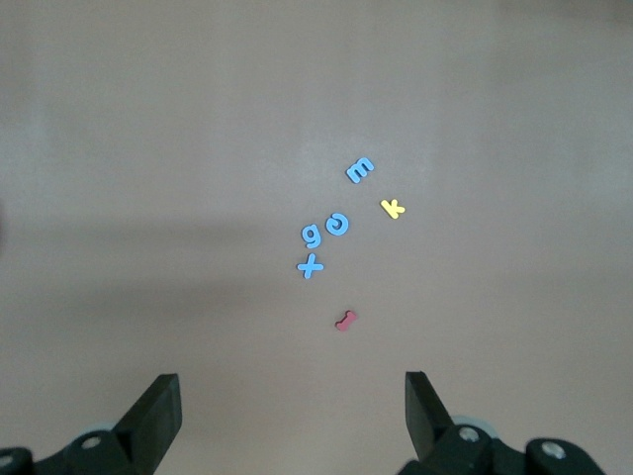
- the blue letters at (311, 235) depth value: 0.56 m
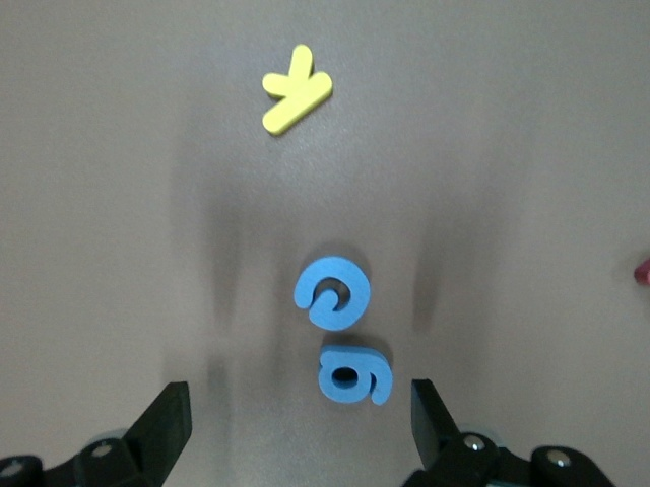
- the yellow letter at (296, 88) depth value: 0.16 m
